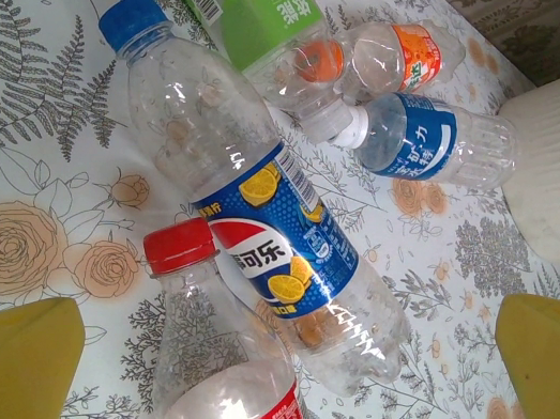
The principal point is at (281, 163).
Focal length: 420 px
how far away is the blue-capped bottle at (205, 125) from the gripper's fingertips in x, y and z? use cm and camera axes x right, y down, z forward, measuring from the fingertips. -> -3.7, -5.2, 10.2
